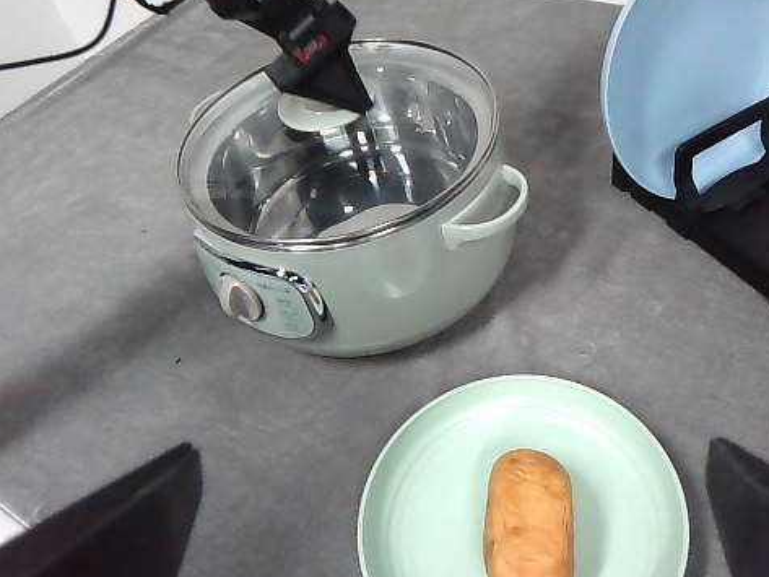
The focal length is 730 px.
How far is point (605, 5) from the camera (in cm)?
87.4
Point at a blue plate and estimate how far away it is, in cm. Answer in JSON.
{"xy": [709, 38], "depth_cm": 59.7}
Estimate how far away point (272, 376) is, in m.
0.574
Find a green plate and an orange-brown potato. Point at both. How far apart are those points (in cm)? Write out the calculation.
Green plate: pixel (420, 519), depth ≈ 47.2 cm
Orange-brown potato: pixel (529, 519), depth ≈ 41.5 cm
Difference in the image plane ≈ 6.7 cm
Depth difference = 47.2 − 41.5 = 5.7 cm
Straight-line distance = √(difference in the image plane² + depth difference²) = √(6.7² + 5.7²) = 8.8 cm
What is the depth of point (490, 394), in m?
0.517
